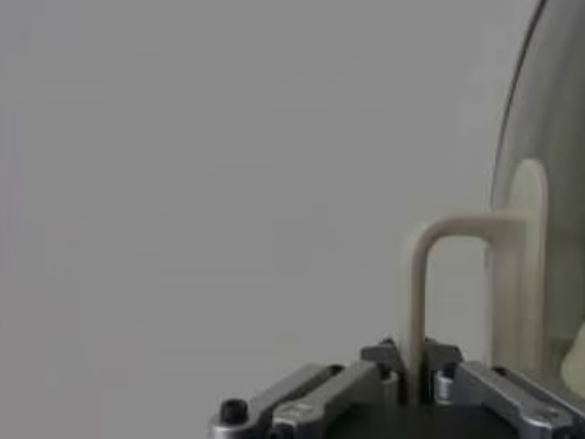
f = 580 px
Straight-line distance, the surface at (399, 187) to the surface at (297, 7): 174 millimeters.
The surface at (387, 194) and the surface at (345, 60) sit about 118 millimeters from each other.
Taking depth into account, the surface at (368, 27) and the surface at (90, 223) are 281 millimeters apart.
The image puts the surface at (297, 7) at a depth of 489 millimeters.
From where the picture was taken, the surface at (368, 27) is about 484 millimeters away.
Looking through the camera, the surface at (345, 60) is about 484 millimeters away.
